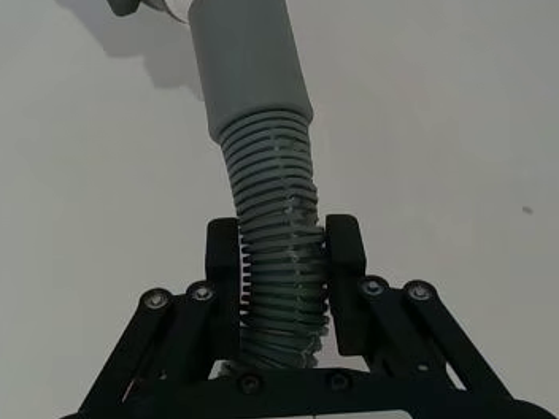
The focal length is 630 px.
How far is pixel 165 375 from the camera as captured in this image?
132mm

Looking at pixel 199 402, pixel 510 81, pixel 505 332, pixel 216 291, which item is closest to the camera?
pixel 199 402

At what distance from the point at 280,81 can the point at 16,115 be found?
0.598 ft

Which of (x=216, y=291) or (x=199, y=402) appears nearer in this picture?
(x=199, y=402)

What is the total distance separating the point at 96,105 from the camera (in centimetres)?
30.9

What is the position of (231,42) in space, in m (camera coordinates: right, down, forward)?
(-0.014, -0.047, 0.172)

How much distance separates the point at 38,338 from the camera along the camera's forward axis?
25.1 cm

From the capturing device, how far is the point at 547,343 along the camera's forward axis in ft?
0.948

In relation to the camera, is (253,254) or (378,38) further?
(378,38)

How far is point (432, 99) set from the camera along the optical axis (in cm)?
34.9

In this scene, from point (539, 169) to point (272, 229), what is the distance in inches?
8.89

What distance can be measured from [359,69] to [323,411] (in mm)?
268

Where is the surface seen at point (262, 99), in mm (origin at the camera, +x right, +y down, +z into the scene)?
(-5, -30, 167)

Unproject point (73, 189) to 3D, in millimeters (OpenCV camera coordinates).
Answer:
(-95, -9, 286)

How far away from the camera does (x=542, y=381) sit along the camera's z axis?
0.280 m

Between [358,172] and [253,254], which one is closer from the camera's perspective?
[253,254]

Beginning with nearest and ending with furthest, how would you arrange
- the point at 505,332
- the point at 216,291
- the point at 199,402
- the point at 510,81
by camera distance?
the point at 199,402 < the point at 216,291 < the point at 505,332 < the point at 510,81

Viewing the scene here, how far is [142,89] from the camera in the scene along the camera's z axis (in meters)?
0.319

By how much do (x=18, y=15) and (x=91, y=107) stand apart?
0.241 ft

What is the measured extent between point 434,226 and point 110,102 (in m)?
0.173

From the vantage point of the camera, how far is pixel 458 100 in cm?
35.2

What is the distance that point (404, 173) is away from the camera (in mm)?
321
